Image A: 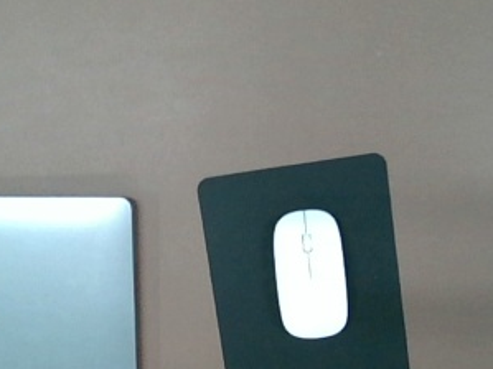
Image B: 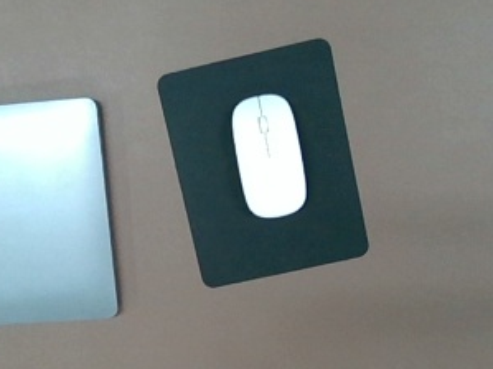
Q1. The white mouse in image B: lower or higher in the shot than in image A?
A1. higher

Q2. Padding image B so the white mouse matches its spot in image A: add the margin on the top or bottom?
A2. top

